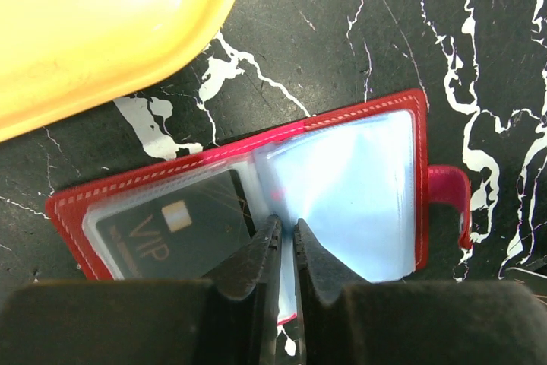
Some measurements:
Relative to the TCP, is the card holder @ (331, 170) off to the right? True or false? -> true
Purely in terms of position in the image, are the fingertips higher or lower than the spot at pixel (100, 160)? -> lower
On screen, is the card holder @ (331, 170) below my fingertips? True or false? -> false
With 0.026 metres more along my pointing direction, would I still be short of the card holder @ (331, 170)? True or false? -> false
